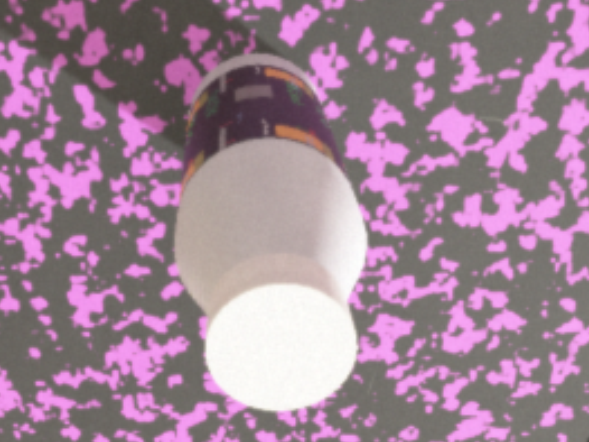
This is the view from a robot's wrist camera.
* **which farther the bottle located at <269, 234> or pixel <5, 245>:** Pixel <5, 245>.
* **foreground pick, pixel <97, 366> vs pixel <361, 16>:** Pixel <361, 16>.
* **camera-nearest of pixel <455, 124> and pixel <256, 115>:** Pixel <256, 115>.
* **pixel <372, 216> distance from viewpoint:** 31 cm.
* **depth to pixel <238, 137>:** 21 cm.
